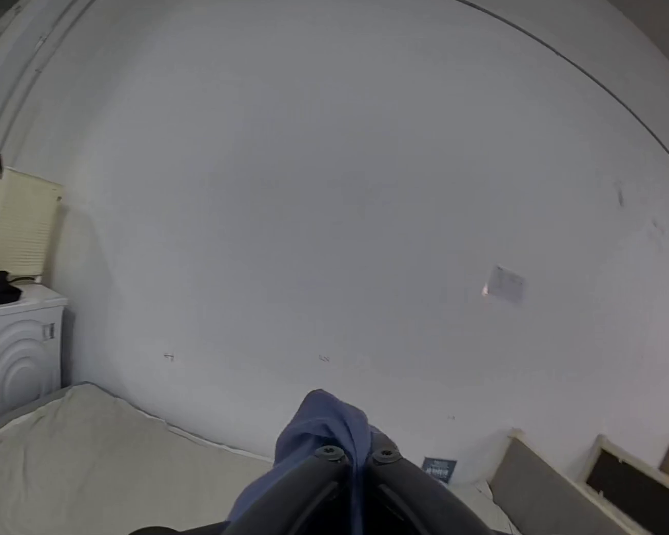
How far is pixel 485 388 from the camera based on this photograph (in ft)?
3.558

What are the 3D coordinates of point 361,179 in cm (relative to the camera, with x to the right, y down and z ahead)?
(10.1, -34.8, 112.6)

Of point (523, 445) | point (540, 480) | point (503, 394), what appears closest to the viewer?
point (540, 480)

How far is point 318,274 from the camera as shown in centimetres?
110.6

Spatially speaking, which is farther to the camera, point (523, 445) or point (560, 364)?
point (560, 364)

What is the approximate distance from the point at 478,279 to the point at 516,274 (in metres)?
0.199

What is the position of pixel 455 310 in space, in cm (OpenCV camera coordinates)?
(48.9, 16.6, 110.4)

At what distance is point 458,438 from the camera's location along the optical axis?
106.8 centimetres

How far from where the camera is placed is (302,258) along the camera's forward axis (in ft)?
3.639

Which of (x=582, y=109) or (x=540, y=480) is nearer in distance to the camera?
(x=540, y=480)

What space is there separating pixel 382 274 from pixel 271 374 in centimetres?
58.6

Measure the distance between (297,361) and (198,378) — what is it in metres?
0.433

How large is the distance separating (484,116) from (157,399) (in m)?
1.960

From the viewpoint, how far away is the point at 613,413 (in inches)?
42.12

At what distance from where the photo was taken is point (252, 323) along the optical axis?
3.581 ft

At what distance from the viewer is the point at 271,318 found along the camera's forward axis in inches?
43.08

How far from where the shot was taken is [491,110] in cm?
114.5

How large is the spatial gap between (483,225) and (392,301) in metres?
0.510

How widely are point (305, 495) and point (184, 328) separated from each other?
1.206m

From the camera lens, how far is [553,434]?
42.06 inches

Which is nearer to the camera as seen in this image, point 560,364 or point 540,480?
point 540,480

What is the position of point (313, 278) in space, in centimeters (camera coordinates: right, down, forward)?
(-8.1, 4.0, 110.5)

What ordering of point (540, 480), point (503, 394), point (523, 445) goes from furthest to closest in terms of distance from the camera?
point (503, 394) > point (523, 445) > point (540, 480)
